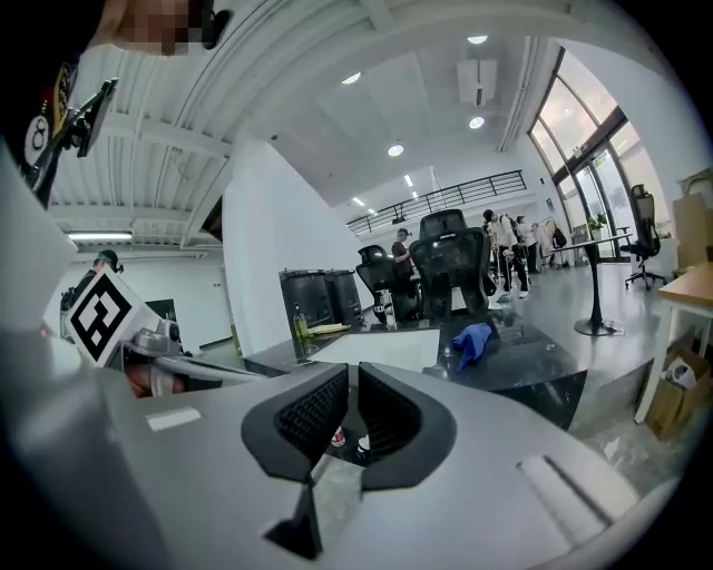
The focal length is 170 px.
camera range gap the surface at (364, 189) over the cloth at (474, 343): 5.96m
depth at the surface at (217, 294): 3.56m
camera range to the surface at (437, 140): 4.46m
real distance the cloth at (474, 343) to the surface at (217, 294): 4.99m
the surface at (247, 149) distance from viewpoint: 1.10m
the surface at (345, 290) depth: 2.30m
